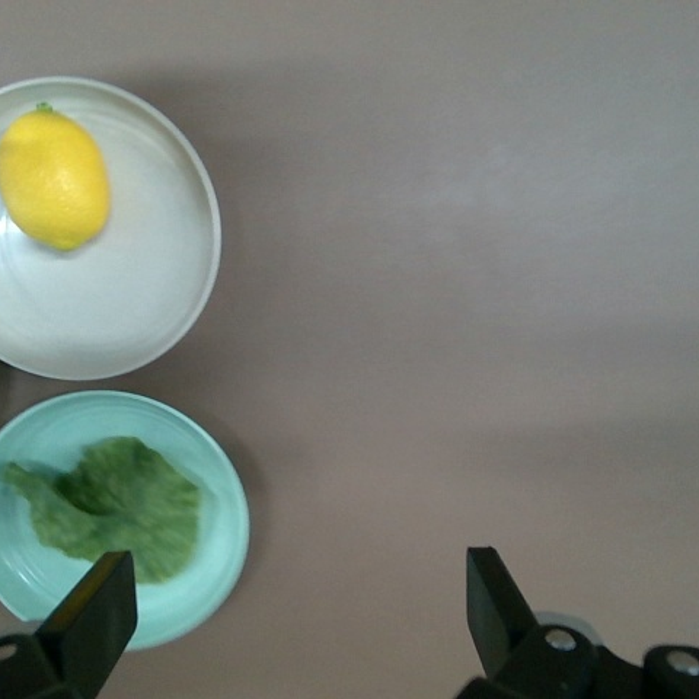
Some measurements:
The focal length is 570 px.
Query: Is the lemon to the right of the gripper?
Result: No.
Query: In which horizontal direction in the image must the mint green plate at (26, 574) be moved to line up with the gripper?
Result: Right.
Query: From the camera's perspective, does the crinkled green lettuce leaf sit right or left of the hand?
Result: Left.
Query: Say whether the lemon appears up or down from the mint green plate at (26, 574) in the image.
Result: Up.
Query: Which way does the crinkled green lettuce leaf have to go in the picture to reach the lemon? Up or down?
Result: Up.
